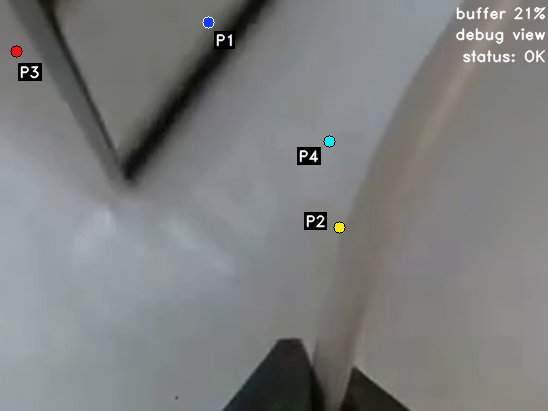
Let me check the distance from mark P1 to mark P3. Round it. 3 in.
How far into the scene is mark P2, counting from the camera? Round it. 10 in.
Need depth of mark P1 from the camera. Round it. 10 in.
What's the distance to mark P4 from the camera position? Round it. 10 in.
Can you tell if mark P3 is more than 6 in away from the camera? Yes.
